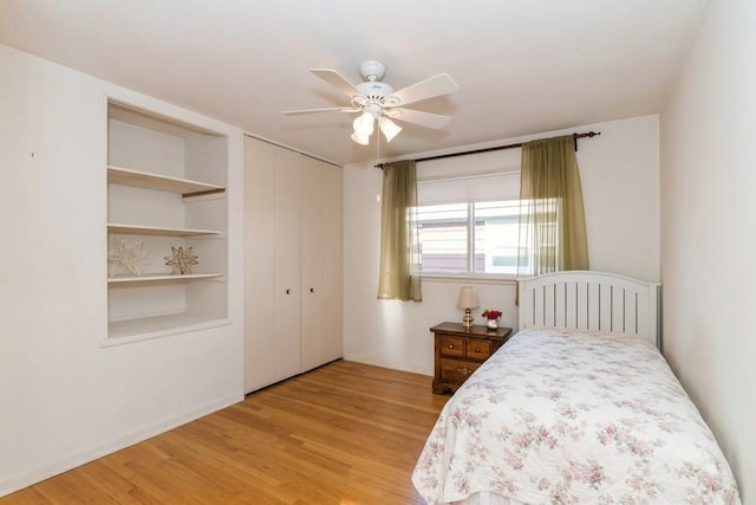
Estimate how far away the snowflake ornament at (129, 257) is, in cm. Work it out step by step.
Edge pixels: (107, 255), (146, 255)
True span ≈ 31.7 cm
Span in pixels = 146 − 107 = 39 px
Focal length ≈ 380 px
Depth = focal length × true span ÷ span in pixels = 380 × 31.7 ÷ 39 = 308.9 cm
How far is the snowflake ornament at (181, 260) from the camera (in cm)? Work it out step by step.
Edge pixels: (164, 260), (198, 260)
True span ≈ 30.3 cm
Span in pixels = 198 − 164 = 34 px
Depth = focal length × true span ÷ span in pixels = 380 × 30.3 ÷ 34 = 338.6 cm
